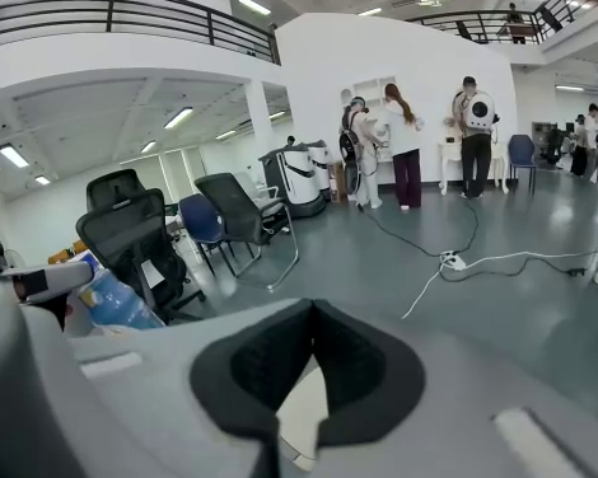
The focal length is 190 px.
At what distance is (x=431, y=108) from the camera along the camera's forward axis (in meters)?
2.125

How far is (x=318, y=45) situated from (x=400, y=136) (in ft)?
8.243

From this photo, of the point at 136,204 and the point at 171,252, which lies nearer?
the point at 136,204

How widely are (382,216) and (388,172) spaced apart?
4.486 feet

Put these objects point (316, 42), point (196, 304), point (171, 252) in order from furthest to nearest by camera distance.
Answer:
point (316, 42) > point (196, 304) > point (171, 252)

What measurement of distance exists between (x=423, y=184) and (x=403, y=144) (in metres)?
1.346

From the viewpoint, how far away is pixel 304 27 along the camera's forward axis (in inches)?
90.50

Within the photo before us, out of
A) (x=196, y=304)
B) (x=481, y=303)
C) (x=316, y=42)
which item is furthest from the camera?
(x=316, y=42)

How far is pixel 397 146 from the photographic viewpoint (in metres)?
1.958

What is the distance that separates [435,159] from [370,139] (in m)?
1.351

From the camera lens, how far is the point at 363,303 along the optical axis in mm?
1239

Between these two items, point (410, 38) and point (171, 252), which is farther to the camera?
point (410, 38)

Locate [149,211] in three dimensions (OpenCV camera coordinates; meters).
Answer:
(-0.883, -0.128, 0.984)

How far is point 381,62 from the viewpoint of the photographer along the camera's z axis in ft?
6.924

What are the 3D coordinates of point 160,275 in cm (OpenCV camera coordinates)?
(-84.4, 24.8, 107.3)

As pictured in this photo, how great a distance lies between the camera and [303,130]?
343.1 cm

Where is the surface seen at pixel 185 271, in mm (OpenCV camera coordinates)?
(-784, 243, 1257)

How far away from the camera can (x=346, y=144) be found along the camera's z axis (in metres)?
2.289

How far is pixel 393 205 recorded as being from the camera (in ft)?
8.274

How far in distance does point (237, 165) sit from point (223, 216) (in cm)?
540.6

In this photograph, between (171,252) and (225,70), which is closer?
(171,252)

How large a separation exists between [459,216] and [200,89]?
4.666m

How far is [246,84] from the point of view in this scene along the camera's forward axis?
2667 mm
